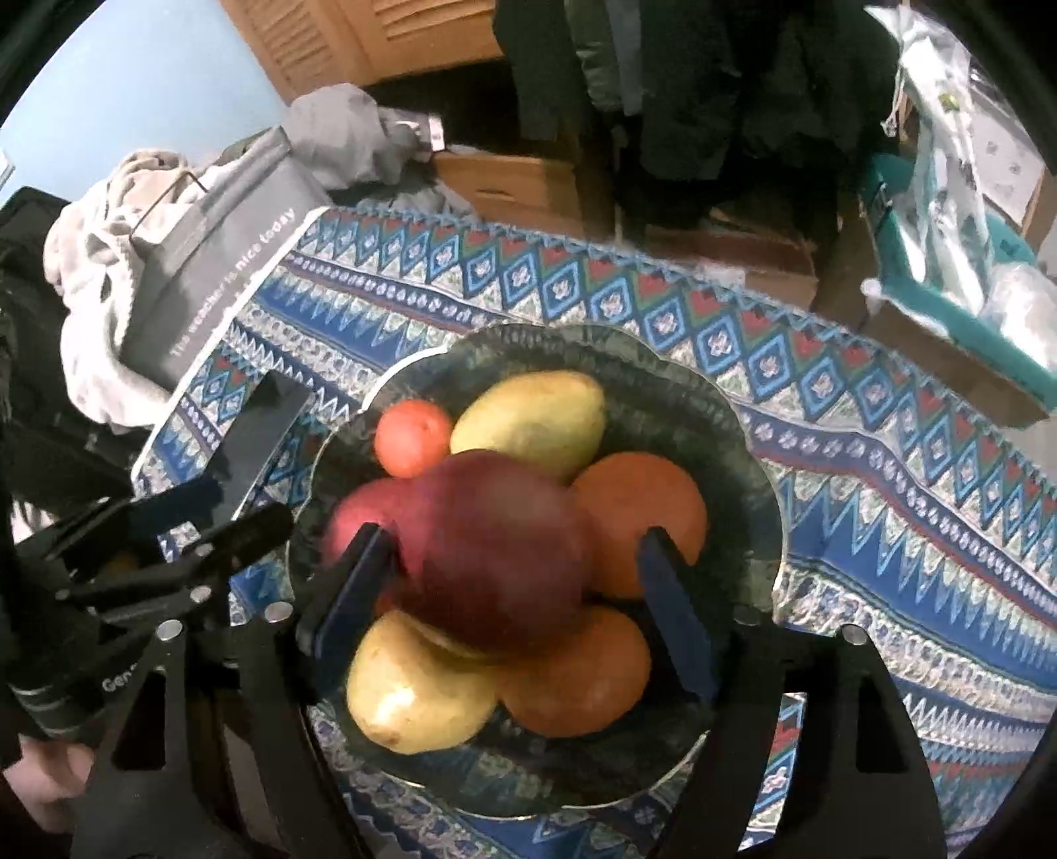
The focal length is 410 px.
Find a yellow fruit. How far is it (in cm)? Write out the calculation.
Location: (541, 419)
Endpoints: (473, 401), (602, 435)
Span in pixels = √((602 - 473)² + (435 - 401)²) = 133 px
Real span ≈ 6.3 cm
Depth = focal length · real span / span in pixels = 410 · 6.3 / 133 = 19.4 cm
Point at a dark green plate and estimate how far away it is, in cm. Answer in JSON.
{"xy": [666, 410], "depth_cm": 18.4}
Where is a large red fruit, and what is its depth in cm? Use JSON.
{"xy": [493, 541], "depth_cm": 11.3}
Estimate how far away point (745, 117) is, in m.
0.319
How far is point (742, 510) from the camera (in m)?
0.151
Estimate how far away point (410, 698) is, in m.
0.129
